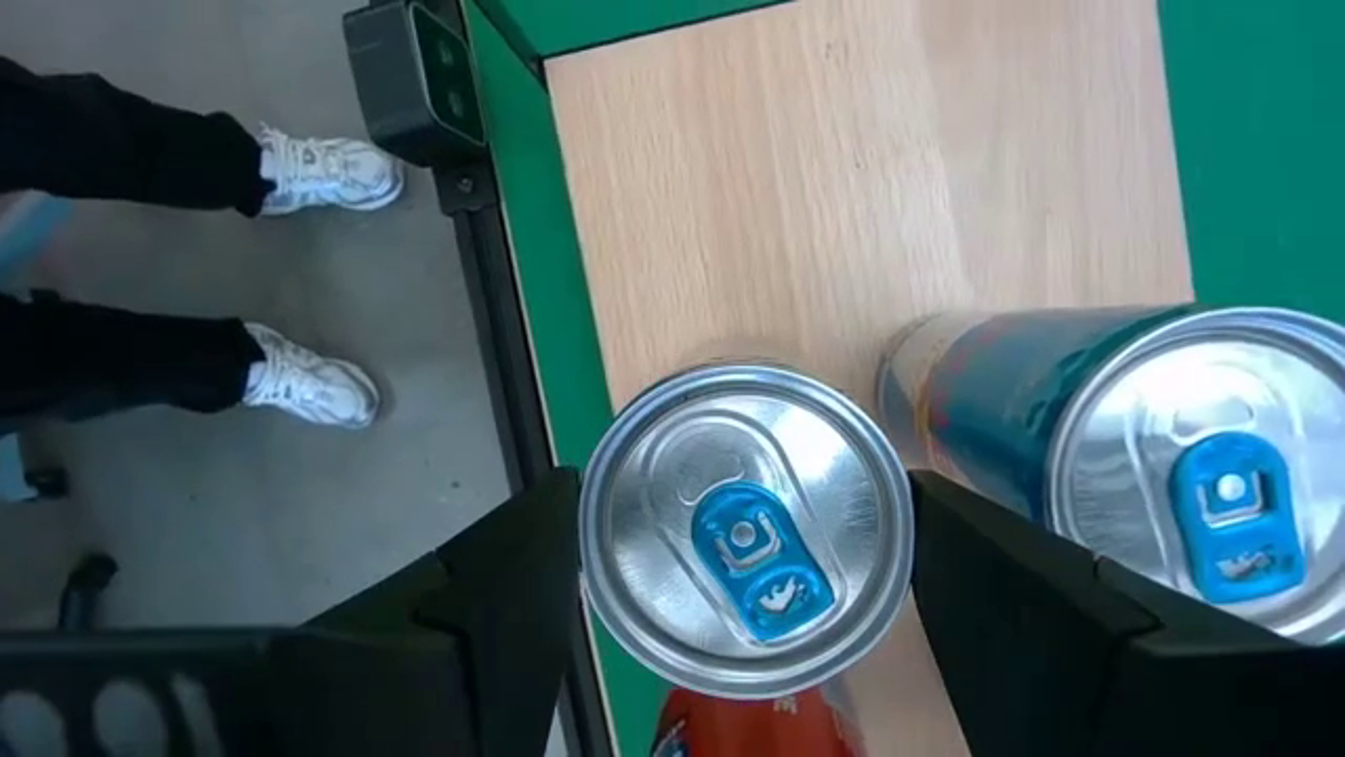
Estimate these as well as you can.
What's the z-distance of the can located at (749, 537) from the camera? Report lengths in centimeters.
9

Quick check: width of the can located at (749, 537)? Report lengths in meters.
0.04

